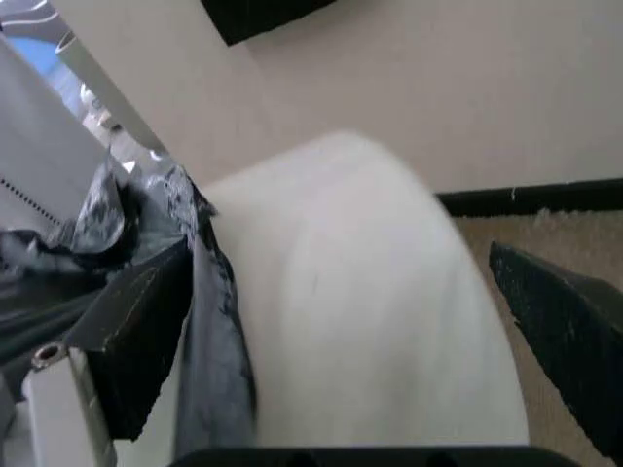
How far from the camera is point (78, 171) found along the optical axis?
4.029ft

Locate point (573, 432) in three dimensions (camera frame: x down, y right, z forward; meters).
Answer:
(0.200, 0.364, 0.425)

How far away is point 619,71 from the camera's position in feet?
1.215

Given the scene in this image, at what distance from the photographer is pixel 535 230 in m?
0.551

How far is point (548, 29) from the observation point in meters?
0.367

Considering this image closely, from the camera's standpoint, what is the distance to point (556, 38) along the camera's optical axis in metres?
0.370

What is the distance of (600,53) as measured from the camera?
36.5cm

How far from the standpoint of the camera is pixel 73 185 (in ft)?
4.027

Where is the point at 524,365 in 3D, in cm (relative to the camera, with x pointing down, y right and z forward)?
(14.9, 33.6, 48.2)

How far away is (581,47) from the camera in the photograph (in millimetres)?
367

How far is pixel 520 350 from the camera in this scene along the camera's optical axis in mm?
491
